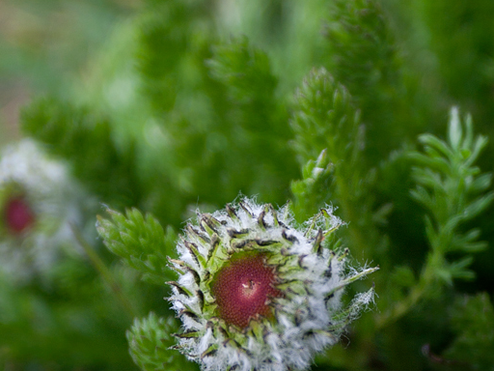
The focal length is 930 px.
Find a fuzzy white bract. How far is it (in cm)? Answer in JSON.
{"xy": [261, 293], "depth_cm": 11.3}
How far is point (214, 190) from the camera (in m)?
0.153
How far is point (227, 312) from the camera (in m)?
0.114
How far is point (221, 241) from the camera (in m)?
0.115
